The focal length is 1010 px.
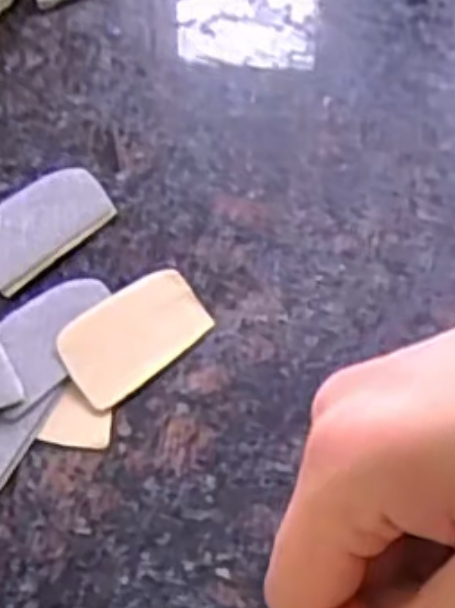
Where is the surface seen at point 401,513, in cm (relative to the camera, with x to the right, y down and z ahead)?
(3.8, 4.6, 21.7)

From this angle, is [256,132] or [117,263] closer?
[117,263]

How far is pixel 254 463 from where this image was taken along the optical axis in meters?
0.291

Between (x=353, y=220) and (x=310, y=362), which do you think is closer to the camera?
(x=310, y=362)

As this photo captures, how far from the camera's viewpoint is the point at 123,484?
11.28 inches

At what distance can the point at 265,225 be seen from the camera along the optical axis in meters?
0.340

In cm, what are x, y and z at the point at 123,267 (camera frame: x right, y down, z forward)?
(-3.3, -1.1, 33.1)

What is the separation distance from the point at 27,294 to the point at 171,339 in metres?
0.049

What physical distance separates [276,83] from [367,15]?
5.1 cm

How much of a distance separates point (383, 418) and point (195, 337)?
0.108 m

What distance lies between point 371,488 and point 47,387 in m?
0.121

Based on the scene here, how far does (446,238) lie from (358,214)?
3.0 cm

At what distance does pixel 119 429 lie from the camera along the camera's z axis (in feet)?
0.972

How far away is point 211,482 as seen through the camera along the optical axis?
0.287 metres

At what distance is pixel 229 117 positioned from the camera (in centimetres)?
36.8

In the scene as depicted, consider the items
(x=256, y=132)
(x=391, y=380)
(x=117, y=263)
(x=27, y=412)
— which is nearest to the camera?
(x=391, y=380)

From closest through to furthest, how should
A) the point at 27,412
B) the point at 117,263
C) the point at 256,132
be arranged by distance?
the point at 27,412
the point at 117,263
the point at 256,132

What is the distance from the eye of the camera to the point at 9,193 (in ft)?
1.136

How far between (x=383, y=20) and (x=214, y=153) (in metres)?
0.091

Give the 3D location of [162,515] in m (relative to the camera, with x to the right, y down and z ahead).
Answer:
(-0.018, 0.060, 0.281)

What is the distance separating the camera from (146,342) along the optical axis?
0.309 m

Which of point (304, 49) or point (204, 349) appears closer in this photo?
point (204, 349)

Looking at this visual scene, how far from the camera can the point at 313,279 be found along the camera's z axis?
327mm
